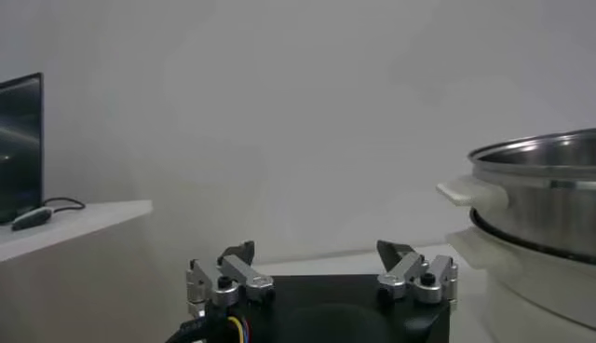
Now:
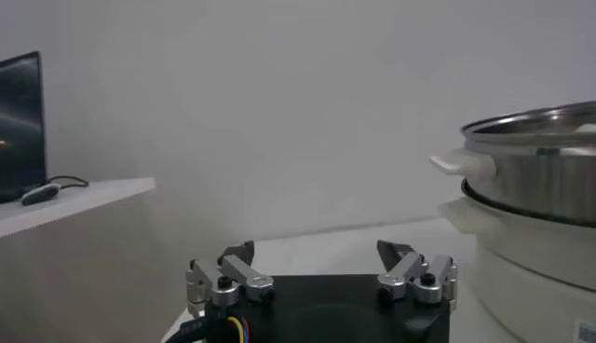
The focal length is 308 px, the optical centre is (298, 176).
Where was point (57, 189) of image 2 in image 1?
[50, 213]
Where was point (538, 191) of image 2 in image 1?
[555, 226]
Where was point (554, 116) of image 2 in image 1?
[565, 142]
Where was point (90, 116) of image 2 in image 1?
[92, 135]
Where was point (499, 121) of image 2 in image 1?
[508, 146]
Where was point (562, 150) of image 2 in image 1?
[578, 184]
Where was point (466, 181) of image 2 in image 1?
[475, 210]
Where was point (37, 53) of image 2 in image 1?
[40, 74]
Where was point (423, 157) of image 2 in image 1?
[428, 181]
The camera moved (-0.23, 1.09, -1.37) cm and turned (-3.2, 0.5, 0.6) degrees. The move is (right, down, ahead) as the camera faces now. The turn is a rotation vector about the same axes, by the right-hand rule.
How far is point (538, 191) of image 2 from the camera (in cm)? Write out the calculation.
In image 1: (555, 226)
Lens distortion: small
Without the rotation = (555, 226) rotated by (3.2, -0.5, -0.6) degrees = (549, 206)
Parallax in y = 206 - 191 = 15 px
Pixels from centre = 206 - 176 = 30 px
Depth = (focal length * move down - pixels from centre * move ahead) / parallax = (308 * 1.09 - 30 * (-1.37)) / 15 = (335.72 - (-41.1)) / 15 = 376.82 / 15 = 25.1 cm
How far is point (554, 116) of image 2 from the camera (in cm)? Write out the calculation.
In image 1: (565, 142)
Lens distortion: small
Without the rotation = (565, 142) rotated by (3.2, -0.5, -0.6) degrees = (562, 122)
Parallax in x = 562 - 554 = 8 px, too small to triangulate
Depth ~ 41.5 cm
